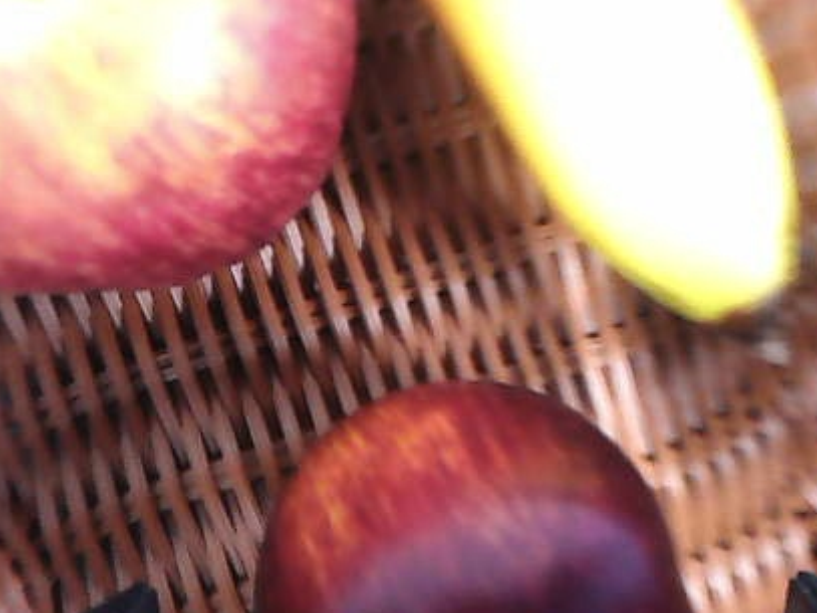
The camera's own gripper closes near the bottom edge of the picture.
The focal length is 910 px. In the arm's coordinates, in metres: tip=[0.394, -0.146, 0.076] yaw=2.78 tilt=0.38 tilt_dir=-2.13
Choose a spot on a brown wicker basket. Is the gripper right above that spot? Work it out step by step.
Brown wicker basket: pixel (35, 453)
Spot straight below the gripper: (484, 604)
Offset right in the image ≈ -0.072 m
Offset up in the image ≈ 0.019 m
Image right, in the arm's axes = (cos(yaw), sin(yaw)) = (cos(2.78), sin(2.78)) = (-0.935, 0.354)
Image up, in the arm's axes = (-sin(yaw), cos(yaw)) = (-0.354, -0.935)
Move = offset right × image right + offset up × image up = -0.072 × (-0.935, 0.354) + 0.019 × (-0.354, -0.935) = (0.061, -0.043) m
Target = tip + move = (0.394, -0.146) + (0.061, -0.043) = (0.455, -0.189) m
Length of the move = √(0.061² + (-0.043)²) = 0.075 m
Lined up (within 0.02 m)? 0.075 ≥ 0.02, so no
